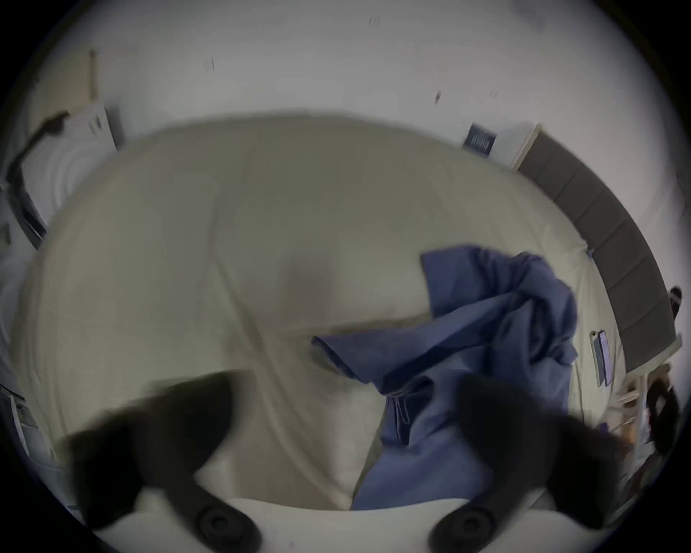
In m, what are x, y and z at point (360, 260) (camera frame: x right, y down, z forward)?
(0.013, -0.015, 0.174)

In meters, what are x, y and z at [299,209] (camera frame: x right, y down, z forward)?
(-0.043, -0.064, 0.184)

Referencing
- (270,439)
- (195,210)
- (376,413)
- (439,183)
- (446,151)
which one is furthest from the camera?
(446,151)

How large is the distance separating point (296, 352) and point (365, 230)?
0.12 meters

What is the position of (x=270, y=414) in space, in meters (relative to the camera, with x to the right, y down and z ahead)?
(-0.050, 0.091, 0.110)

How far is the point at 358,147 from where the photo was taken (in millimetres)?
260

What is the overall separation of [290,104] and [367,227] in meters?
0.37

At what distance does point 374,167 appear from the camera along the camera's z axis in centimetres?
24.2

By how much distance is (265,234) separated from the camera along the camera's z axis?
165 mm

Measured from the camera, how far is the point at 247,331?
5.10 inches

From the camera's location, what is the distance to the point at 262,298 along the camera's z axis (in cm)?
14.2

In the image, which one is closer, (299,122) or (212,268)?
(212,268)

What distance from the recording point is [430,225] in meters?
0.21

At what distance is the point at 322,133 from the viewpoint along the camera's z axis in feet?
0.86

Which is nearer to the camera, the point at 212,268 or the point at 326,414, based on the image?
the point at 326,414

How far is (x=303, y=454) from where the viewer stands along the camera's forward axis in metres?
0.10

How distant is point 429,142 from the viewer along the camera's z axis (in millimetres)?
339

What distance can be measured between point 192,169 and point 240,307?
7.72 inches

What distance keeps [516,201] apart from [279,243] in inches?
19.76

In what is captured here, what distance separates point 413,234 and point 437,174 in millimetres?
159

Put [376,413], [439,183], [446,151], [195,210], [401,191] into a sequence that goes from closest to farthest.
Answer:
[376,413]
[195,210]
[401,191]
[439,183]
[446,151]

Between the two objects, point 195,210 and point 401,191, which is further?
point 401,191

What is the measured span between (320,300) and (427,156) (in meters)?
0.32
